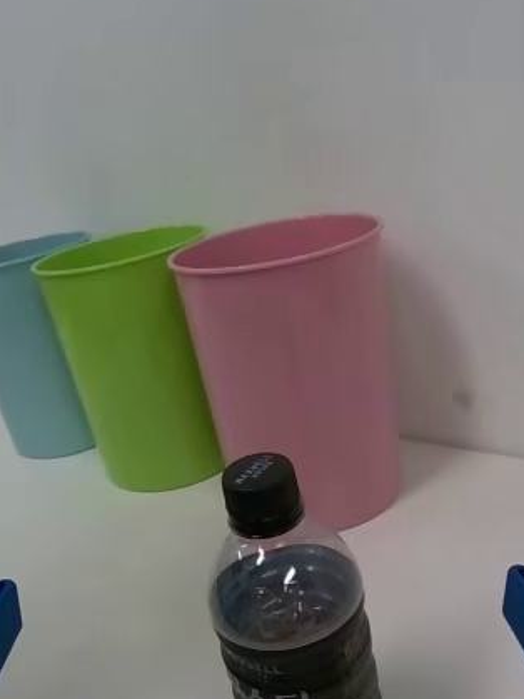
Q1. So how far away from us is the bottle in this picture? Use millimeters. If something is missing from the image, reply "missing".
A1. 252 millimeters.

